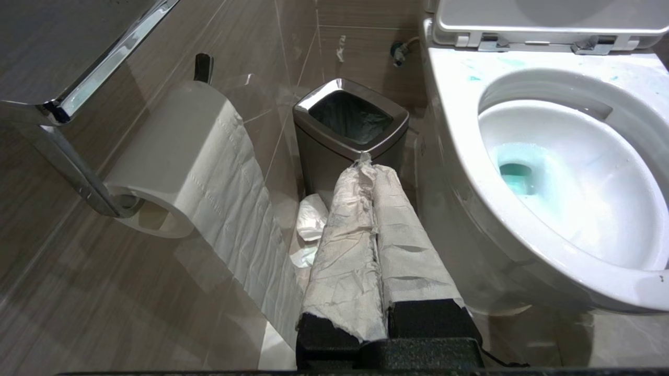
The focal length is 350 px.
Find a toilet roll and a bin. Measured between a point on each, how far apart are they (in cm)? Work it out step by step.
Toilet roll: pixel (186, 167), depth ≈ 22.0 cm
Bin: pixel (352, 121), depth ≈ 82.2 cm
Gap in the image plane ≈ 20.1 cm
Depth gap = 82.2 − 22.0 = 60.2 cm
Distance = √(gap in the image plane² + depth gap²) = √(20.1² + 60.2²) = 63.5 cm
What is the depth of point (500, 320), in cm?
78.0
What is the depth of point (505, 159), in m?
0.700
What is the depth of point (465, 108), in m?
0.537
